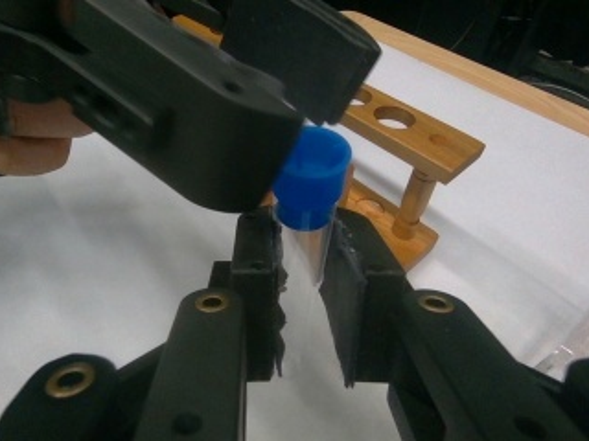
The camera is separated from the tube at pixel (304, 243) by eight centimetres.
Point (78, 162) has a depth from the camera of thirty-one centimetres.
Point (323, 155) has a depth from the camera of seven centimetres.
